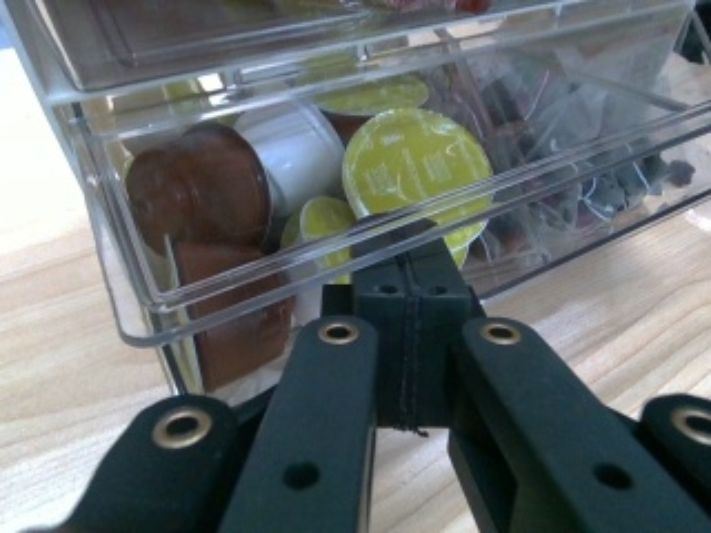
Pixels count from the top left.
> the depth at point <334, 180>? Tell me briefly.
The camera is 18.7 cm from point <334, 180>.
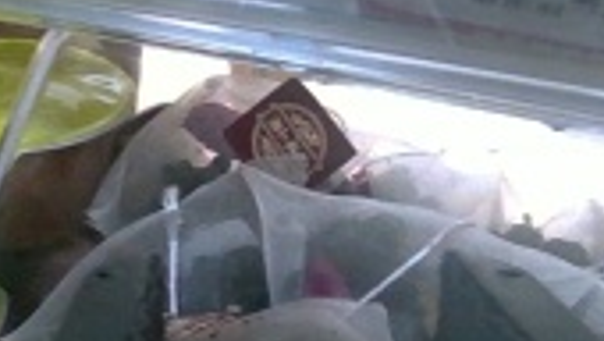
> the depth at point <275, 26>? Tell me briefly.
The camera is 9.1 cm from point <275, 26>.
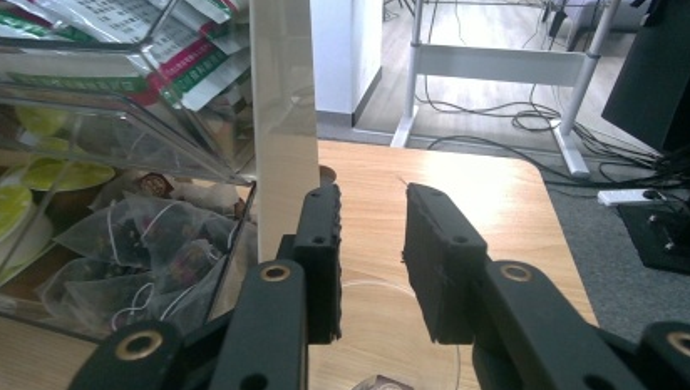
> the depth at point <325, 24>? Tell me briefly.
The camera is 165.3 cm from point <325, 24>.
